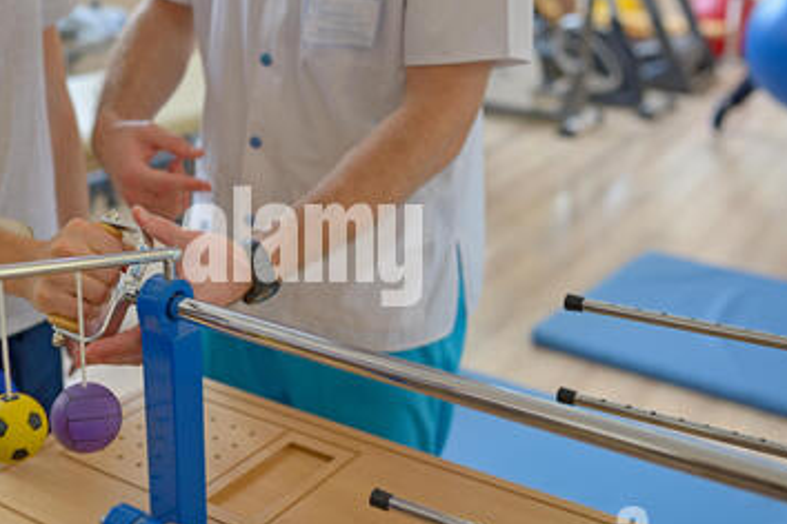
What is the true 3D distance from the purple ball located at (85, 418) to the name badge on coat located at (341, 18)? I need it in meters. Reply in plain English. Straight-line distance, the purple ball located at (85, 418) to the name badge on coat located at (341, 18): 0.52 metres.
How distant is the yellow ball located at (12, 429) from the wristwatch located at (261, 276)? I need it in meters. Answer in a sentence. The estimated distance from the yellow ball located at (12, 429) to the wristwatch located at (261, 276) is 0.28 metres.
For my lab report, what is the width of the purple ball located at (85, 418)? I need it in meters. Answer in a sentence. The width of the purple ball located at (85, 418) is 0.06 metres.
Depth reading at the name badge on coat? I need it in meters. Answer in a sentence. The name badge on coat lies at roughly 1.60 metres from the camera.
